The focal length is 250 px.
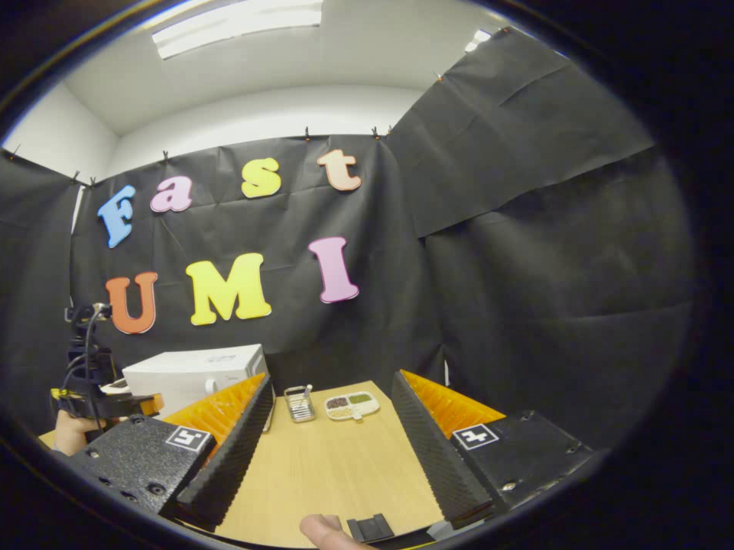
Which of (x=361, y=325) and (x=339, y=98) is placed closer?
(x=361, y=325)

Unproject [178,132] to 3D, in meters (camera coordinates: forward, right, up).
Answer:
(0.941, -1.122, 1.067)

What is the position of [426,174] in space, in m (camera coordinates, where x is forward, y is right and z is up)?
(1.026, 0.291, 0.520)

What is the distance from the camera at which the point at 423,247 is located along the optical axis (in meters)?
1.154

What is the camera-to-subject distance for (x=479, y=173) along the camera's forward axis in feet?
2.460

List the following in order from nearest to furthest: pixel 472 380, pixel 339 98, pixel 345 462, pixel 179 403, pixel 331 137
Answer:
pixel 345 462 < pixel 179 403 < pixel 472 380 < pixel 331 137 < pixel 339 98

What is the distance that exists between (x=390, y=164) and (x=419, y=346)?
1077 millimetres

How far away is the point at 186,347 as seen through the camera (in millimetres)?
772

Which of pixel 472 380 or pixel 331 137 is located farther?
pixel 331 137

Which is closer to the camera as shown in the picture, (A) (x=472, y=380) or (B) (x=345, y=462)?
(B) (x=345, y=462)

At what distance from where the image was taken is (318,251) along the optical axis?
1034mm

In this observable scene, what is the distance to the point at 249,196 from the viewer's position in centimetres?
99.4

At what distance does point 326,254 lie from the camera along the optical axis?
3.413 feet

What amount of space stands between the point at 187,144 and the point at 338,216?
42.43 inches

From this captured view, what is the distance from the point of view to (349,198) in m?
1.140

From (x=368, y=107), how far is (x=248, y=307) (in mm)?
1770

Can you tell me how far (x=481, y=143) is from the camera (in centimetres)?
68.9

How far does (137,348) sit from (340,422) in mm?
926

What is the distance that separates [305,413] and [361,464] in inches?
11.96

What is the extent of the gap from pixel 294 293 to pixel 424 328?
2.007 feet

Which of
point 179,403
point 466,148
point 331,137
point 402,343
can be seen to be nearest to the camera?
point 179,403

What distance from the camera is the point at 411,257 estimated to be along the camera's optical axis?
1135mm

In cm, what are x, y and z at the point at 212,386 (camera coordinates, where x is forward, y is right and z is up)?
(46.9, -38.1, -32.9)
